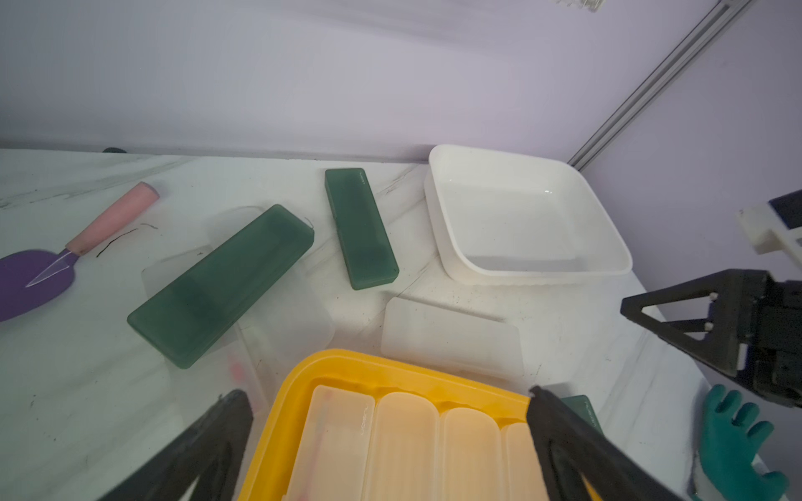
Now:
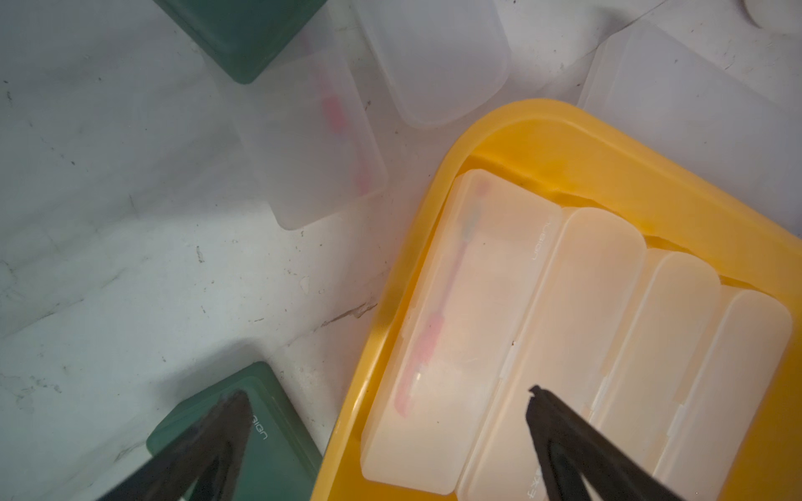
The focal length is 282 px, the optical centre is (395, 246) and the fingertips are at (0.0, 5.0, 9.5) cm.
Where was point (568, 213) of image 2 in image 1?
[378, 400]
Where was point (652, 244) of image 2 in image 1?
[441, 406]
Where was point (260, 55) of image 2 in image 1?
[196, 355]
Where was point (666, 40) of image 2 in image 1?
[408, 302]
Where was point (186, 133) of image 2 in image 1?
[141, 403]
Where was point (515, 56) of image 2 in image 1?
[340, 321]
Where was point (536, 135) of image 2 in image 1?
[337, 363]
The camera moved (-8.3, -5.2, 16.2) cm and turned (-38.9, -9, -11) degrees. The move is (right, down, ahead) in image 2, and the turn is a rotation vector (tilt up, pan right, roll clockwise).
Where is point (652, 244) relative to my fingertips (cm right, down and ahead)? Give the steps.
Same point in image 1: (441, 406)
Lens distortion: small
Without the rotation = (441, 406) rotated by (38.9, 9, 11) degrees = (469, 211)
Shift in x = 469 - 652 = -183 px
Pixels from centre = 469 - 395 = 74 px
Depth = (focal length * move right - pixels from centre * move ahead) / shift = (282 * (-8.3) - 74 * 16.2) / (-183) = (-2340.6 - 1198.8) / (-183) = -3539.4 / (-183) = 19.3 cm
Right of the camera = (x - centre x) * depth / focal length = (652 - 395) * 19.3 / 282 = 17.6 cm
Down from the camera = (y - centre y) * depth / focal length = (244 - 246) * 19.3 / 282 = -0.1 cm
Offset = (right, down, depth) - fingertips = (17.6, -0.1, 19.3) - (0.0, 5.0, 9.5) = (17.6, -5.1, 9.8) cm
Between the fingers? no
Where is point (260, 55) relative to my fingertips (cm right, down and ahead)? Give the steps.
Same point in image 1: (196, 355)
Lens distortion: small, but non-square pixels can throw off triangulation
Depth by eye: about 13.4 cm
Right of the camera: about -6.4 cm
Down from the camera: about -8.5 cm
Offset = (right, down, depth) - fingertips = (-6.4, -8.5, 13.4) - (0.0, 5.0, 9.5) = (-6.4, -13.5, 3.9) cm
Between the fingers? no
